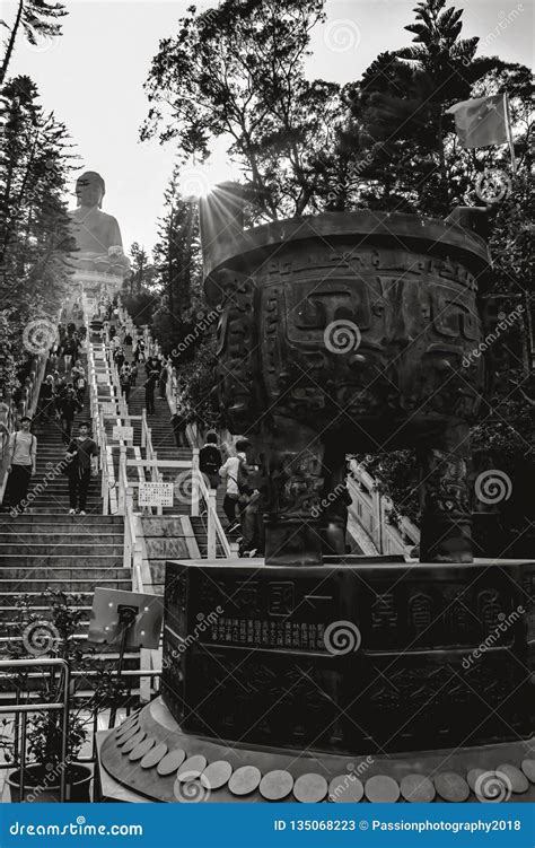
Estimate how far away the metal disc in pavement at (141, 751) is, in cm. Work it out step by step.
Edges: (129, 760), (153, 738)
True size across the view: about 18.0 cm
Size in pixels = sqrt((153 - 129)^2 + (760 - 738)^2) = 33 px
Focal length: about 720 px
Distance from the camera = focal length * true size / size in pixels = 720 * 18.0 / 33 = 392.7 cm
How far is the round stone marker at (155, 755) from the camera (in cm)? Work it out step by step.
Edges: (142, 768), (166, 744)
True size across the view: about 17.8 cm
Size in pixels = sqrt((166 - 142)^2 + (768 - 744)^2) = 34 px
Distance from the camera = focal length * true size / size in pixels = 720 * 17.8 / 34 = 376.9 cm
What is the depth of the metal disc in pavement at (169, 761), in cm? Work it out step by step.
Edges: (182, 749), (160, 776)
True size across the view: about 17.5 cm
Size in pixels = sqrt((182 - 160)^2 + (776 - 749)^2) = 35 px
Distance from the camera = focal length * true size / size in pixels = 720 * 17.5 / 35 = 360.0 cm
